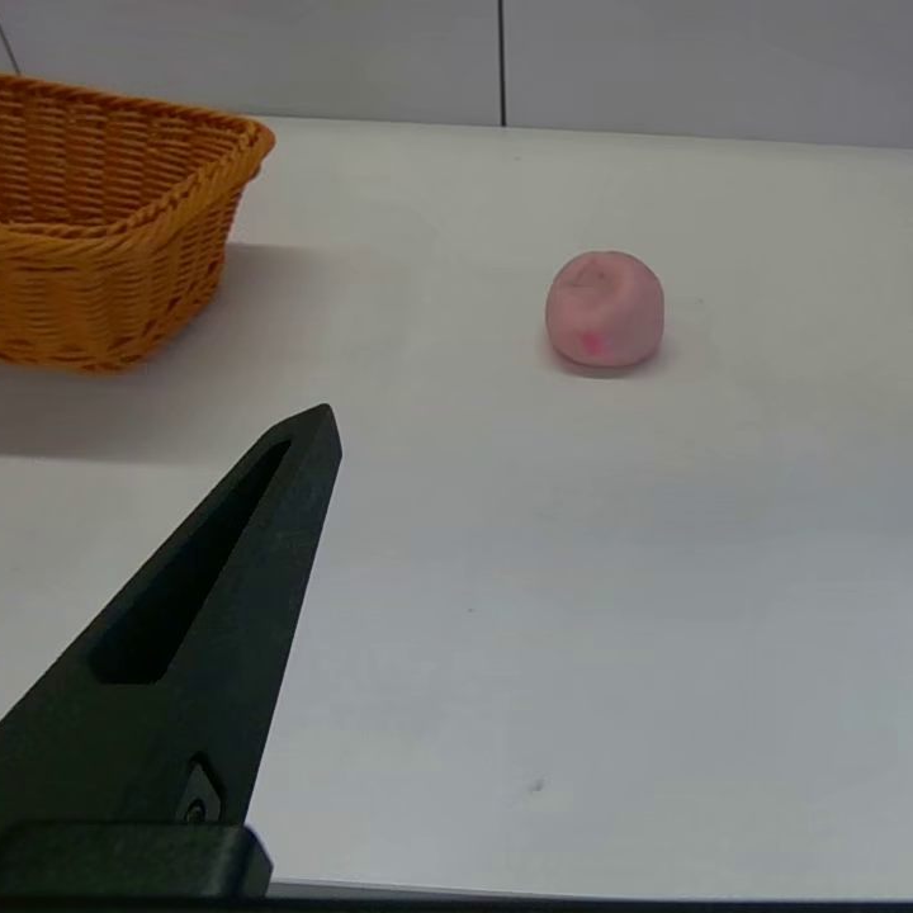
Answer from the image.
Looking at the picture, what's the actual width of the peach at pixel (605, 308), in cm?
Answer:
Around 6.1 cm, I'd say.
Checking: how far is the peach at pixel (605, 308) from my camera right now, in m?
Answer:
Roughly 0.404 m from the viewpoint.
